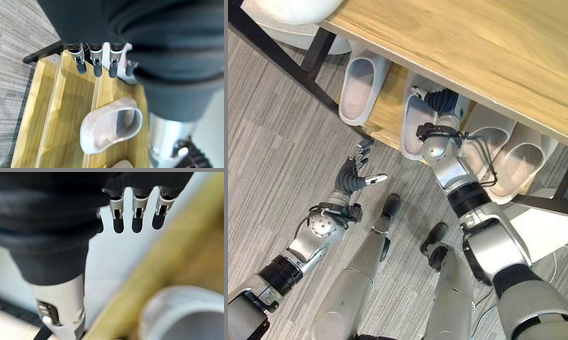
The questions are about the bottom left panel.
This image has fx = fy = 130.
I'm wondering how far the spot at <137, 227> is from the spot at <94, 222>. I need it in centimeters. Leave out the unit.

11.7

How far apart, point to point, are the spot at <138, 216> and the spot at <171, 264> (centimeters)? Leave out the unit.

10.9

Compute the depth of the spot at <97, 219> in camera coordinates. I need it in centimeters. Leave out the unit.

6.4

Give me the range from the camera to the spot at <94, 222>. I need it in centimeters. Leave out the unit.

6.1

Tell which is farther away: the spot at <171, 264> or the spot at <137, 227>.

spot at <171, 264>

